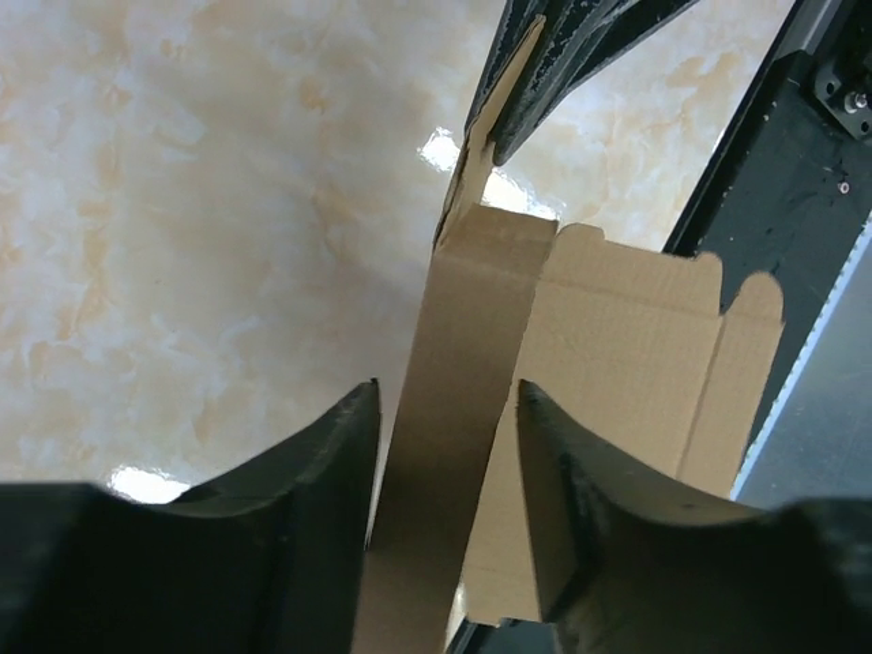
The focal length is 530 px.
tool tip to the sheet seen at <627, 341> (cm) = 8.8
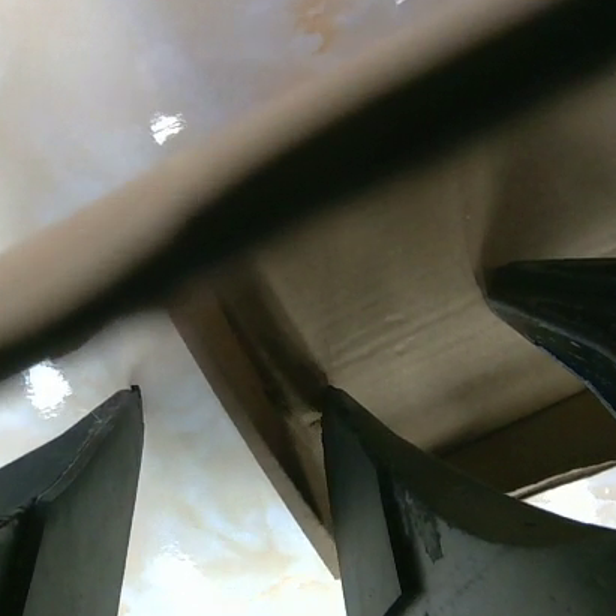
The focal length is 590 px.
tool tip to the box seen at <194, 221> (cm) = 4.6
